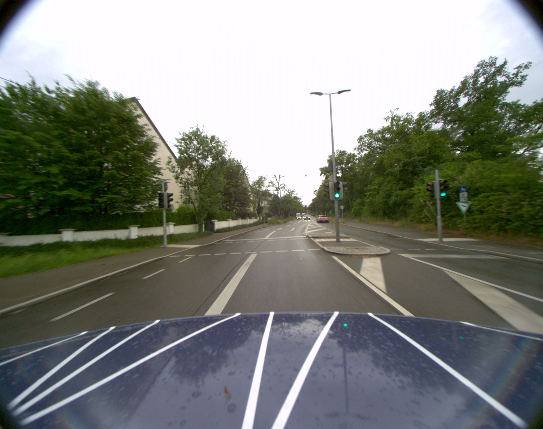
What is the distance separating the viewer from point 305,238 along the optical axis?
13387 mm

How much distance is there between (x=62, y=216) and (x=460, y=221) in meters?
24.7

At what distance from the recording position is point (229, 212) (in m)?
25.7

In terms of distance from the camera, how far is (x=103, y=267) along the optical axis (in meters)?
7.28

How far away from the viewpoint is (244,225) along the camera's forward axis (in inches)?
1089

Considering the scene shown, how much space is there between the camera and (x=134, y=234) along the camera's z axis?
37.8ft

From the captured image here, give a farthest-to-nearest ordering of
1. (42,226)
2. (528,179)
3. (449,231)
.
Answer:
(449,231) → (42,226) → (528,179)

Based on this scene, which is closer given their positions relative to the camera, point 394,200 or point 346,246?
point 346,246

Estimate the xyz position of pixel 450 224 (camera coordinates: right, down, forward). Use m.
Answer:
(12.00, 0.50, 12.82)

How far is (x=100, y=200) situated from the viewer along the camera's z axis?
35.8ft

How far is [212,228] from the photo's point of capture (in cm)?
1995

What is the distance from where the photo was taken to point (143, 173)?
10.7 meters

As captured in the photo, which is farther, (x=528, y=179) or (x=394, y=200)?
(x=394, y=200)

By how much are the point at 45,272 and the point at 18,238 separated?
5.21 meters

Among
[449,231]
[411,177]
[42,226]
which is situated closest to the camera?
[42,226]

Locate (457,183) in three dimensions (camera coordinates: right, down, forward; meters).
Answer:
(11.92, -2.11, 12.27)

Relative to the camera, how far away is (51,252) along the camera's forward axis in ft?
29.1

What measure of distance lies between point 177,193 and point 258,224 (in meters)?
14.7

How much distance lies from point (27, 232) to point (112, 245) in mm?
3679

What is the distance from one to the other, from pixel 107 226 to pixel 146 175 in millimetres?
3734

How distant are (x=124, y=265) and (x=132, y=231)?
496 cm

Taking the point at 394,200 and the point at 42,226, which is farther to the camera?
the point at 394,200

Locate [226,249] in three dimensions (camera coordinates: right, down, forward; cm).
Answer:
(-253, 180, 1056)
